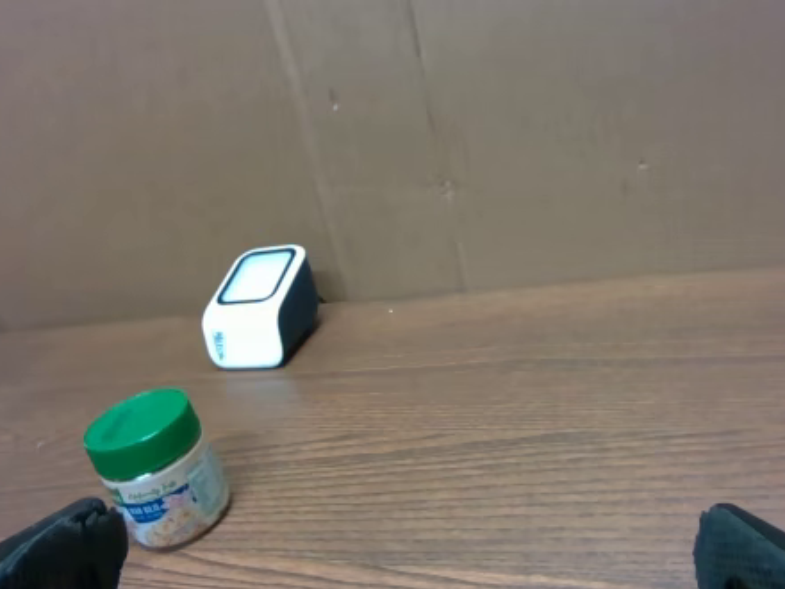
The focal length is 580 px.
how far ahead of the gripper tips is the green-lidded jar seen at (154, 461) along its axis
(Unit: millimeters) 207 mm
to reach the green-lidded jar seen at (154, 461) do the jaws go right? no
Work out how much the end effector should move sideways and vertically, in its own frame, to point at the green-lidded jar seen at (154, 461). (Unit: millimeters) 162 mm to the left, 151 mm down
